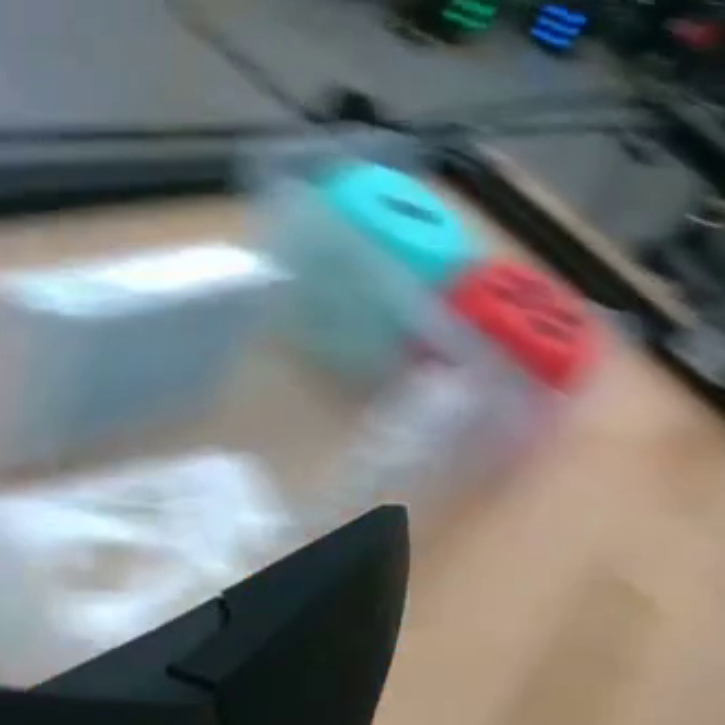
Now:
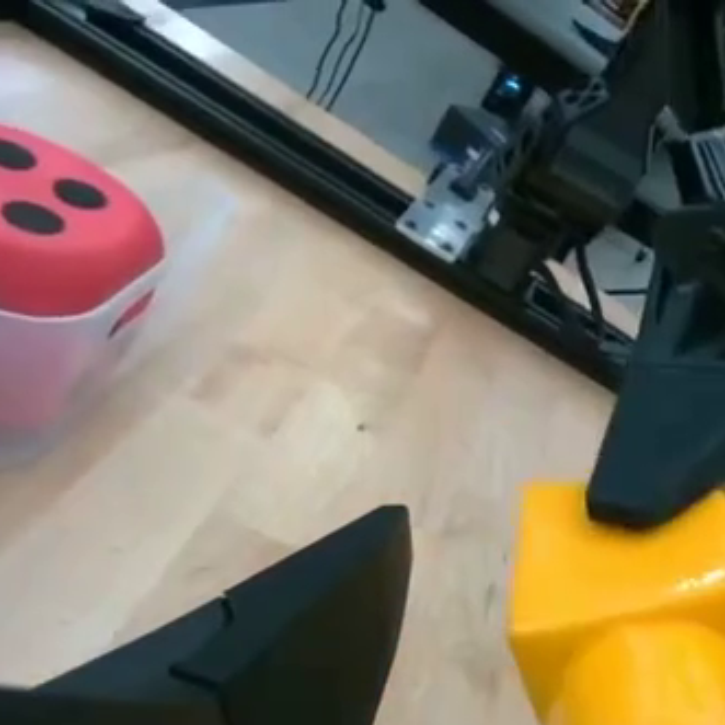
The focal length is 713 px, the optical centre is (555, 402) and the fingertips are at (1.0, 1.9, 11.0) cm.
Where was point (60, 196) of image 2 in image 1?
[555, 317]
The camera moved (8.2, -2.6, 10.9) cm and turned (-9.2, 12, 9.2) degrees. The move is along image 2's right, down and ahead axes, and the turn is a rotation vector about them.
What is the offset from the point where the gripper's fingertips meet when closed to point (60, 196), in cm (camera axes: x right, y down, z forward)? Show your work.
Match in image 1: (555, 317)
Lens distortion: small
Without the rotation = (555, 317) rotated by (9.2, -12, -9.2) degrees = (377, 208)
Disparity in x = 377 - 60 = 317 px
Pixels from centre = 377 - 555 = -178 px
Depth = (focal length * move right - pixels from centre * move ahead) / disparity = (713 * 8.2 - (-178) * 10.9) / 317 = (5846.6 - (-1940.2)) / 317 = 7786.8 / 317 = 24.6 cm
Right of the camera ≈ -17.3 cm
Down from the camera ≈ -7.2 cm
From the fingertips = (right, down, depth) - fingertips = (-17.3, -7.2, 24.6) - (1.0, 1.9, 11.0) = (-18.3, -9.1, 13.6) cm
Between the fingers? no
